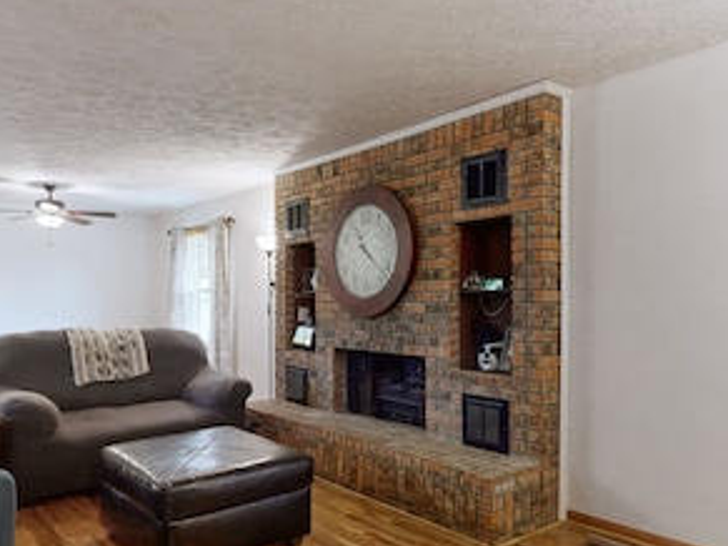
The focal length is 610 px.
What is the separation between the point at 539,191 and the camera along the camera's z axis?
3361 millimetres

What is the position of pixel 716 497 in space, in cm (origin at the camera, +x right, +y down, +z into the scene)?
(157, 103, 292)

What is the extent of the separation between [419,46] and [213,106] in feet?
4.28

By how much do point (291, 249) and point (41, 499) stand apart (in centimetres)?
261

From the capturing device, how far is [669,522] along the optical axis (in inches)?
120

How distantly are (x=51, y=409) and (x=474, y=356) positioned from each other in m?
2.60

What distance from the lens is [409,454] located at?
342 cm

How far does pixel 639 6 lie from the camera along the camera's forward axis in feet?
8.36

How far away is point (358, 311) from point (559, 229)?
4.72 ft

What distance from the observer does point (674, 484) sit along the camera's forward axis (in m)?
3.05

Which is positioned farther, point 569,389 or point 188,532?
point 569,389

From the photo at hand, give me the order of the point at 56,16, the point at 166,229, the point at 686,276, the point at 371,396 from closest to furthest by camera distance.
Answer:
the point at 56,16
the point at 686,276
the point at 371,396
the point at 166,229

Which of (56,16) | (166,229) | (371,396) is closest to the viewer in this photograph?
(56,16)

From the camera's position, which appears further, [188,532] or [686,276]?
[686,276]

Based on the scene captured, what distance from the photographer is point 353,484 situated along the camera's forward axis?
12.3ft

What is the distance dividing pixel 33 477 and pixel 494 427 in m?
2.70

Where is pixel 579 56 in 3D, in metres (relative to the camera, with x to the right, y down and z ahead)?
(0.98, -1.00, 3.04)

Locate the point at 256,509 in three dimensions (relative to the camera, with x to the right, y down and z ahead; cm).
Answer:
(-51, 110, 271)

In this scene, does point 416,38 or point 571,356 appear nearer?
point 416,38

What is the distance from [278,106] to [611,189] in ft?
6.08

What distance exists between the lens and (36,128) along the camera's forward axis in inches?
149

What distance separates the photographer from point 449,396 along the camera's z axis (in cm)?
374

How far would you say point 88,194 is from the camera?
6099 mm
